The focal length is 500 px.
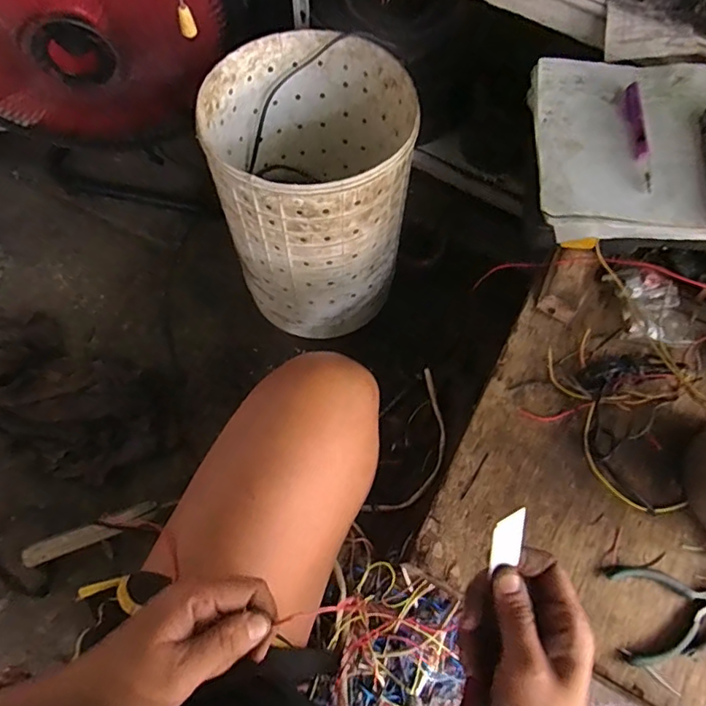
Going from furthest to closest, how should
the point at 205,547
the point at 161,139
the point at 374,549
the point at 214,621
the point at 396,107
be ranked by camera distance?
1. the point at 161,139
2. the point at 374,549
3. the point at 396,107
4. the point at 205,547
5. the point at 214,621

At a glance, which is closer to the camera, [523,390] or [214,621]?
[214,621]

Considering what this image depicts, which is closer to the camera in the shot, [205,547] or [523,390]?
[205,547]

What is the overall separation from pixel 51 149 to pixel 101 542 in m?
0.77

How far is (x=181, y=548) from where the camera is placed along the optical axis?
1.480 ft

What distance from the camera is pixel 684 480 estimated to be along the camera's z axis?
48.9cm

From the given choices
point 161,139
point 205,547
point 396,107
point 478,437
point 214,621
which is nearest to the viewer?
point 214,621

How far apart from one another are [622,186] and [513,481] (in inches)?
12.33

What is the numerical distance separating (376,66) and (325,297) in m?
0.30

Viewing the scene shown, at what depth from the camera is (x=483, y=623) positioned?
0.988ft

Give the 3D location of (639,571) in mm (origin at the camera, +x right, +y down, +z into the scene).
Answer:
(261, 199, 457)

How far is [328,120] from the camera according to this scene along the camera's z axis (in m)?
0.74

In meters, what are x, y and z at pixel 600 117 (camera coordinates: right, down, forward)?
(0.269, -0.256, 0.546)

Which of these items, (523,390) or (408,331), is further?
(408,331)

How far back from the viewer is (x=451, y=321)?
2.874 ft

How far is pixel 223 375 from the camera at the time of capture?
82.1cm

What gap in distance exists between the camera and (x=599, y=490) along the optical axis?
483 millimetres

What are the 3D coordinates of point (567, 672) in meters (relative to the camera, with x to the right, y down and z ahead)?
(0.117, 0.174, 0.274)

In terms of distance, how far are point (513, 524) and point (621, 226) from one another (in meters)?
0.34

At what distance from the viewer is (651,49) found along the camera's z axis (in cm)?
58.6

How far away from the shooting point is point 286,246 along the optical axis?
60.8cm

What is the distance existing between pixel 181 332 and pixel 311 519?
1.732ft

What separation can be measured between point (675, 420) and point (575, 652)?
0.32 m
